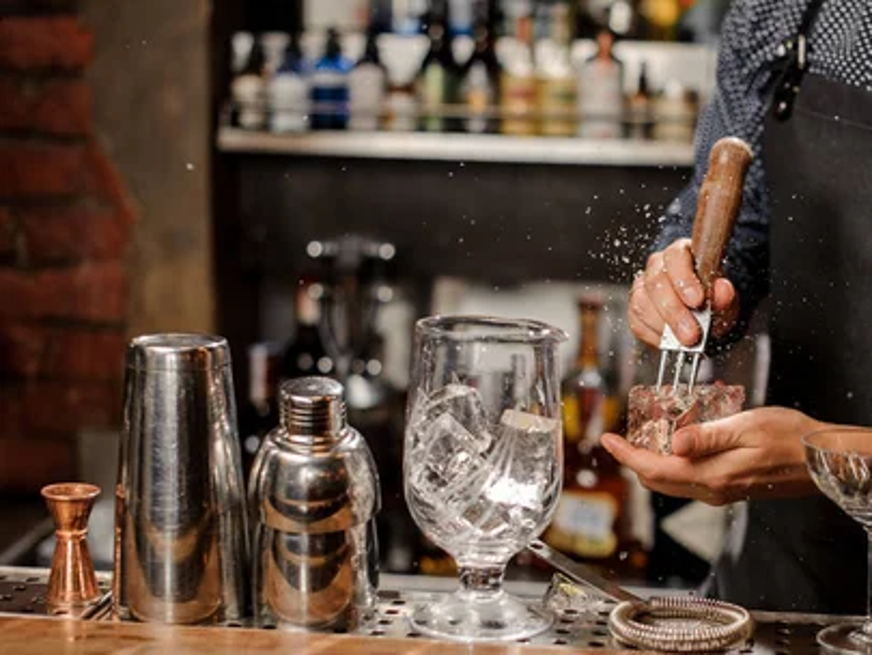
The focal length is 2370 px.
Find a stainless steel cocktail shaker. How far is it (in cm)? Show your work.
Position in the image: (179, 485)
Edges: (177, 335), (184, 623)
Size in the image = √((184 - 177)² + (623 - 335)²) = 288 px
Real size ≈ 17.1 cm
Distance from the camera = focal length · real size / size in the image = 2370 · 17.1 / 288 = 140.7 cm
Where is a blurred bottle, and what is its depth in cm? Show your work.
Position in the image: (588, 462)
Edges: (584, 294), (597, 563)
Size in the image = √((597 - 584)² + (563 - 294)²) = 269 px
Real size ≈ 27.9 cm
Distance from the camera = focal length · real size / size in the image = 2370 · 27.9 / 269 = 245.8 cm
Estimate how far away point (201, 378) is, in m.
1.402
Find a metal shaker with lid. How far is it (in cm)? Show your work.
Position in the image: (315, 513)
Edges: (313, 378), (315, 628)
Size in the image = √((315 - 313)² + (628 - 378)²) = 250 px
Real size ≈ 14.7 cm
Distance from the camera = focal length · real size / size in the image = 2370 · 14.7 / 250 = 139.4 cm
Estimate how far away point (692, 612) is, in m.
1.458
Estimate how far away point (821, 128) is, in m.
1.847
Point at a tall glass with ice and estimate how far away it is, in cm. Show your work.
Position in the image: (481, 464)
Edges: (476, 640), (485, 317)
Size in the image = √((485 - 476)² + (640 - 317)²) = 323 px
Real size ≈ 19.2 cm
Distance from the camera = focal length · real size / size in the image = 2370 · 19.2 / 323 = 140.9 cm
